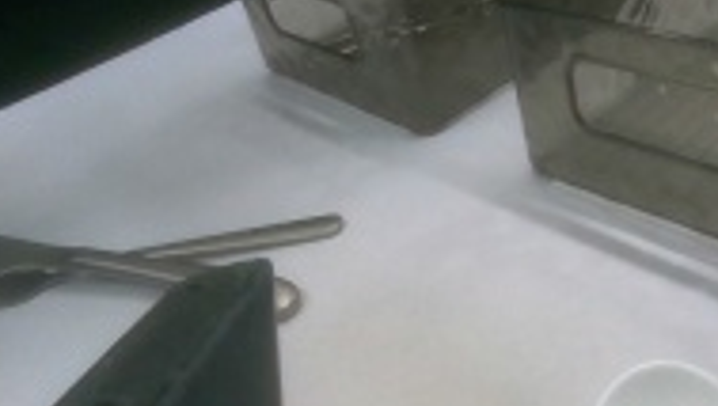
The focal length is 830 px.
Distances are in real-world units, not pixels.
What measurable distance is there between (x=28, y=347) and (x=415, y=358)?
0.160m

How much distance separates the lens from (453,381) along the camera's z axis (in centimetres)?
25.9

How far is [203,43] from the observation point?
1.822ft

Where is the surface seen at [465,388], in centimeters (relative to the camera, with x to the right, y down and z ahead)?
(3.4, 5.8, 25.4)

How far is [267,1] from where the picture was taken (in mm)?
444

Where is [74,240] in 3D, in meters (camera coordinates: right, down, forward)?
(-0.127, 0.018, 0.395)

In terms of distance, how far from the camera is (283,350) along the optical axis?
0.294 meters

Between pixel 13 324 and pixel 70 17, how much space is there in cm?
77.8

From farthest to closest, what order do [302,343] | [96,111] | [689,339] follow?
[96,111] → [302,343] → [689,339]

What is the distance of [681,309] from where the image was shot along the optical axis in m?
0.255

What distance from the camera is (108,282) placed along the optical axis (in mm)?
360

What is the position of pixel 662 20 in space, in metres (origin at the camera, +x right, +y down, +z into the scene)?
(0.139, -0.083, 0.367)

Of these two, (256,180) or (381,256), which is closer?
(381,256)

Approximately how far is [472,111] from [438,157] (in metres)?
0.038

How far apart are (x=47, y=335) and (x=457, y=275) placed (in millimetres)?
164

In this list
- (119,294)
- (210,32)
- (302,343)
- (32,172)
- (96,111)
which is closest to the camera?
(302,343)

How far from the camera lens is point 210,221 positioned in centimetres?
37.7

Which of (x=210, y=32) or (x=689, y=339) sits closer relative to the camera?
(x=689, y=339)

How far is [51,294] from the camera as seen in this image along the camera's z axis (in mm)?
365

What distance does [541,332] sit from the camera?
265 mm

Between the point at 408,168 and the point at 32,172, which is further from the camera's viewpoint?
the point at 32,172

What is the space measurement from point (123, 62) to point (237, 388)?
50.7cm

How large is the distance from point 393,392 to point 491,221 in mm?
89
